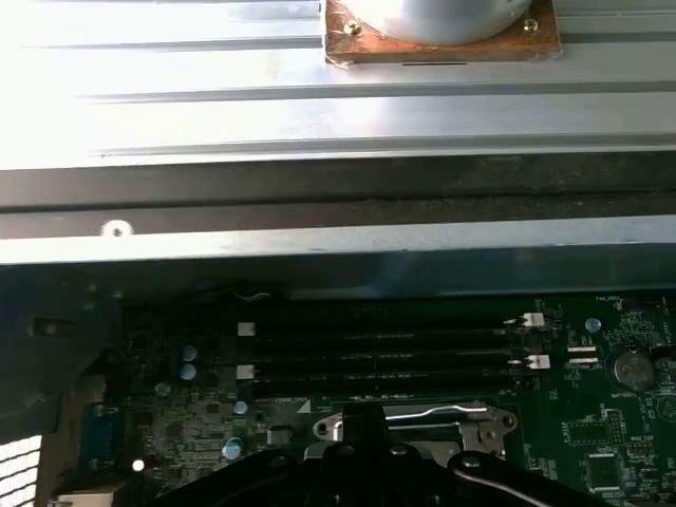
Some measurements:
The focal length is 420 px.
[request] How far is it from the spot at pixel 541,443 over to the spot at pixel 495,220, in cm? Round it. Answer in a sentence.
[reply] The distance of the spot at pixel 541,443 from the spot at pixel 495,220 is about 18 cm.
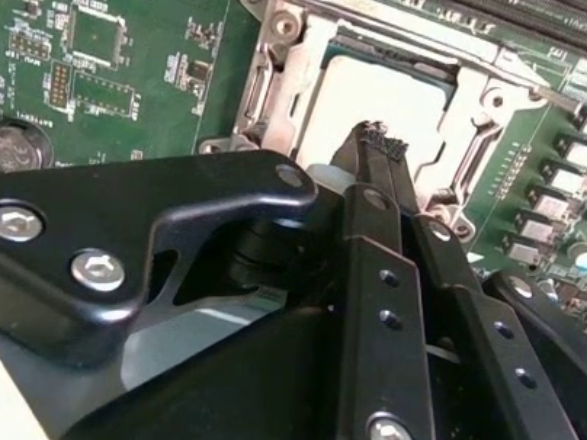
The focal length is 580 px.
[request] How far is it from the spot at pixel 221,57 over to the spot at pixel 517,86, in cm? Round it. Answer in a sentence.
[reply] The distance of the spot at pixel 221,57 from the spot at pixel 517,86 is about 10 cm.
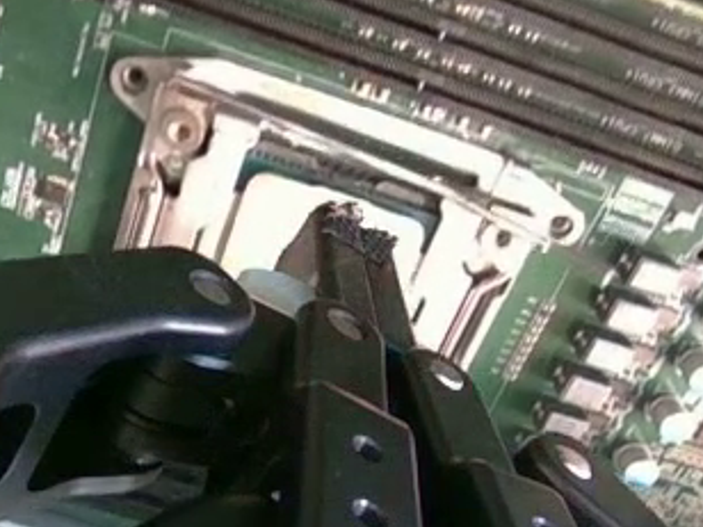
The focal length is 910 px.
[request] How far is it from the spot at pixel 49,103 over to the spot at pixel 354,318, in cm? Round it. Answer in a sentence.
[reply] The distance of the spot at pixel 49,103 from the spot at pixel 354,318 is about 9 cm.
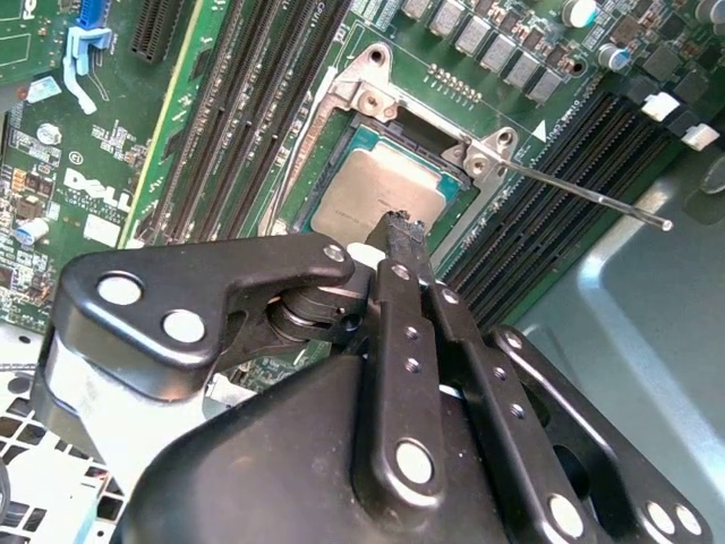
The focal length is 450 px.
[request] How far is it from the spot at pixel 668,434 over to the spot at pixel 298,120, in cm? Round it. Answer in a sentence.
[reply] The distance of the spot at pixel 668,434 from the spot at pixel 298,120 is about 16 cm.
